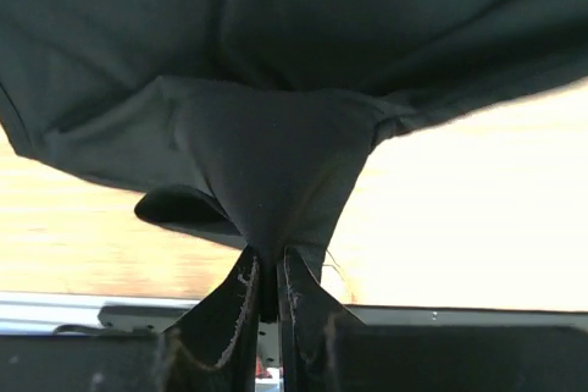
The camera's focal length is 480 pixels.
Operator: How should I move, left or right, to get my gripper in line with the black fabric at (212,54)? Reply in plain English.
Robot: Left.
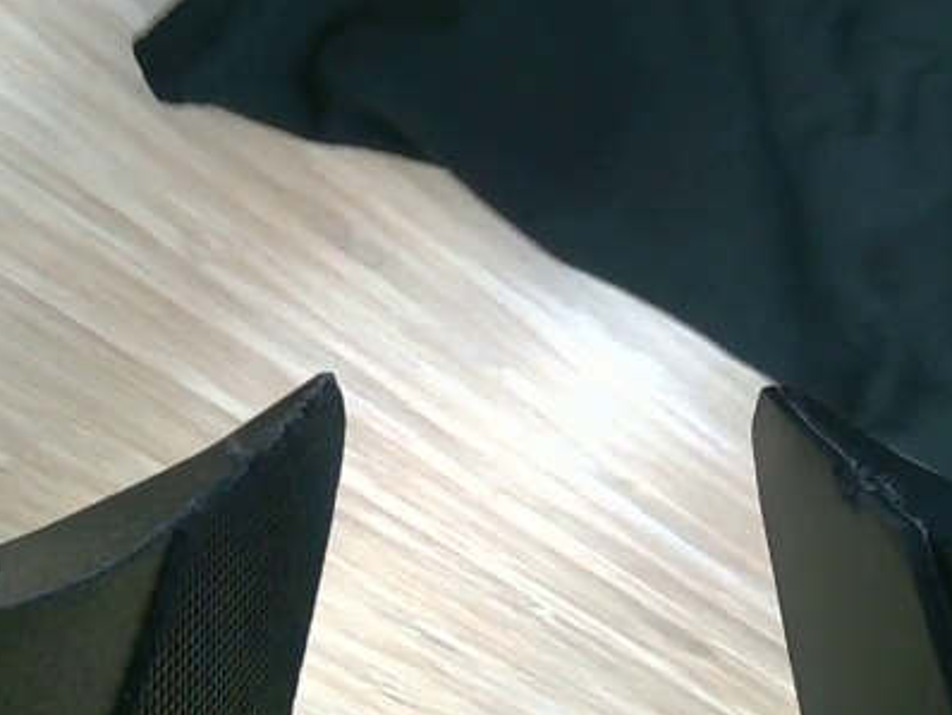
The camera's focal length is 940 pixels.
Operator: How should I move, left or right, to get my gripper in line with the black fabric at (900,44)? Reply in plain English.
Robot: Right.
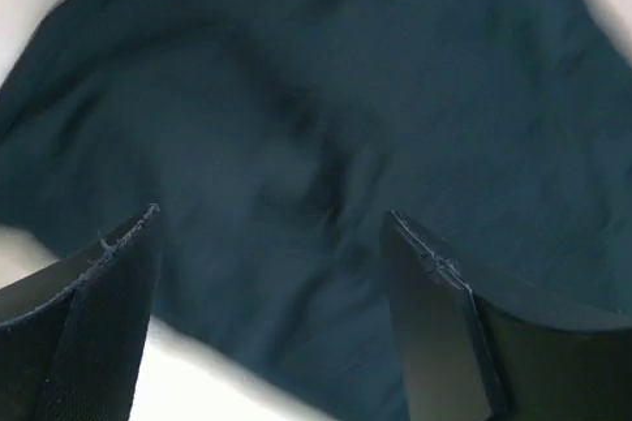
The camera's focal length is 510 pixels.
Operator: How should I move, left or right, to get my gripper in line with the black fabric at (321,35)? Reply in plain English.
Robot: Right.
